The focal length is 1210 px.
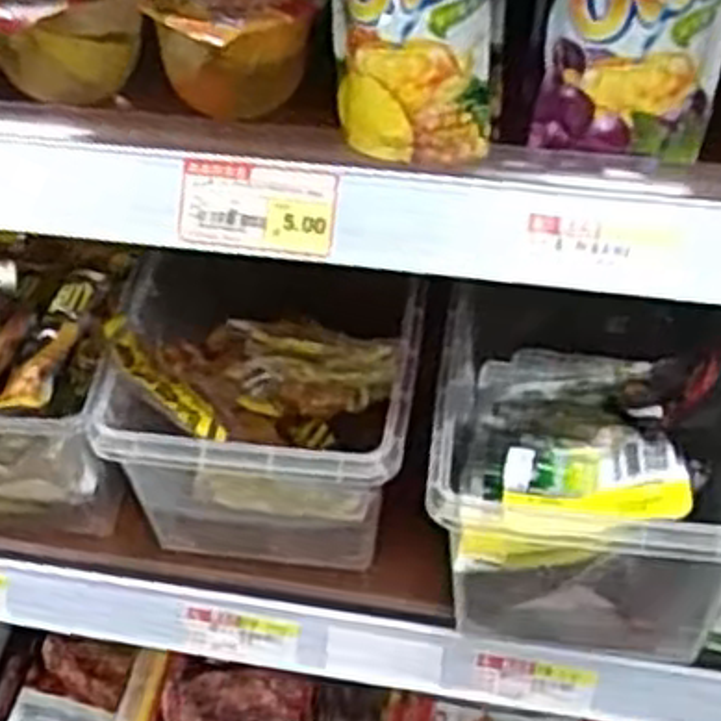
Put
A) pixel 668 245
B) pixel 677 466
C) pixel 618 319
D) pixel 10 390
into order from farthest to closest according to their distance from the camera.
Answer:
pixel 618 319 > pixel 10 390 > pixel 677 466 > pixel 668 245

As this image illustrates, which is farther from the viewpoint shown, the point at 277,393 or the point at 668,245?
the point at 277,393

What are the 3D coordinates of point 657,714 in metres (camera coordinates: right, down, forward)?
(0.163, 0.194, 0.673)

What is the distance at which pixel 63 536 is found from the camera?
0.707 metres

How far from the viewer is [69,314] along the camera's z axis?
69.6 cm

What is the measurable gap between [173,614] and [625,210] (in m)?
0.353

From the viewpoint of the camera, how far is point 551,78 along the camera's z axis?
533 mm

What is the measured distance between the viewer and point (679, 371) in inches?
28.92

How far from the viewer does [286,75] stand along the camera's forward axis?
58.0 centimetres

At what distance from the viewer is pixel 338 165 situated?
0.531m

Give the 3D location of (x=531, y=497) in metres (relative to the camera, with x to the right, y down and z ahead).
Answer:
(0.082, 0.066, 0.584)

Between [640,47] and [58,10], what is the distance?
0.850 feet

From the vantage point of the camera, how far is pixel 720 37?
0.524 metres

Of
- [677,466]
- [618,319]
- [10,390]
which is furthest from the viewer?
[618,319]

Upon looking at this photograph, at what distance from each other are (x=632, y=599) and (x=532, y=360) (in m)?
0.173

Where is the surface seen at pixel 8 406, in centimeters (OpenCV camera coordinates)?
(-18.4, 2.4, 63.6)

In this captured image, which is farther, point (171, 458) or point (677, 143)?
point (171, 458)

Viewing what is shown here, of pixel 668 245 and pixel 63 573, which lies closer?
pixel 668 245

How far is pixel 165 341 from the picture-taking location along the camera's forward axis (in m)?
0.682

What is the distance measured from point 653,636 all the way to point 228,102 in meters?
0.362

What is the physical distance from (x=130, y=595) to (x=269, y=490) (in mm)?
117

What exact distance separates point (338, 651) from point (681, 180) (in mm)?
333

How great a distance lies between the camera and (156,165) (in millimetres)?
537
